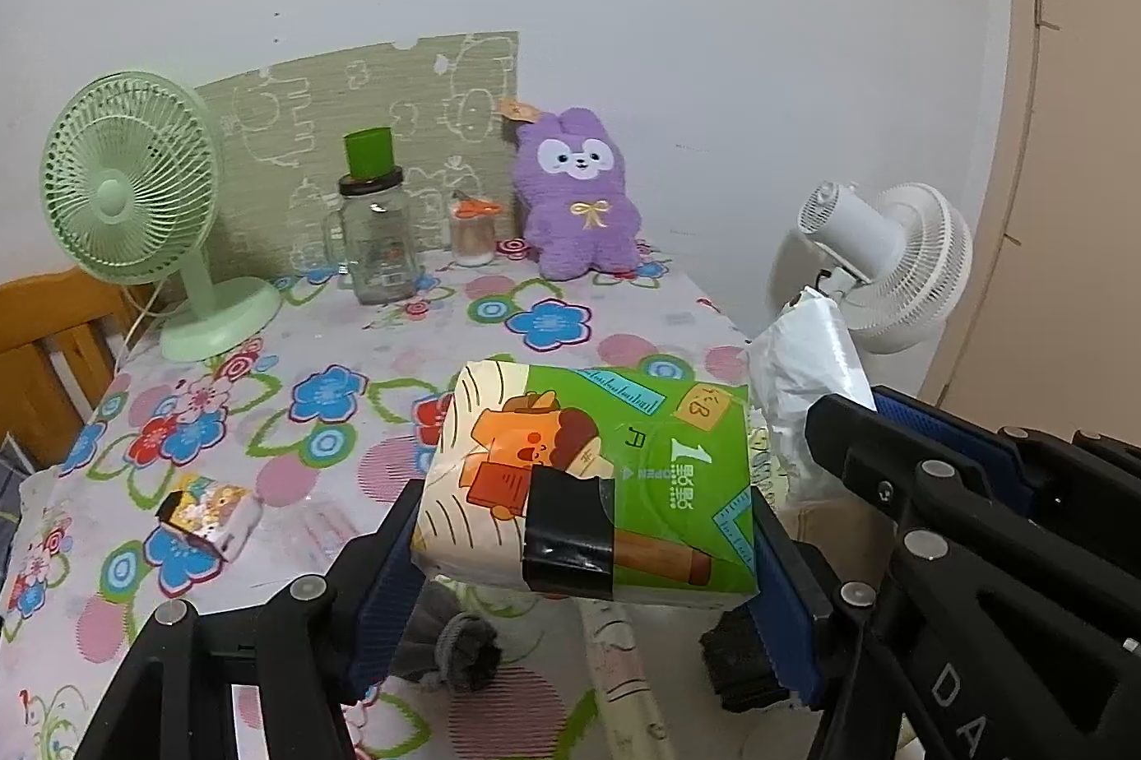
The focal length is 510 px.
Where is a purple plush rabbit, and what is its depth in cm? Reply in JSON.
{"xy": [581, 221], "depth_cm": 54.6}
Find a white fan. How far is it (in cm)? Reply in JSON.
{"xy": [901, 252], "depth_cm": 63.2}
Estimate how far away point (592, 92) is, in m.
0.600
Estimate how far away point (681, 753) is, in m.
0.173
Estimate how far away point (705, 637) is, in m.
0.203
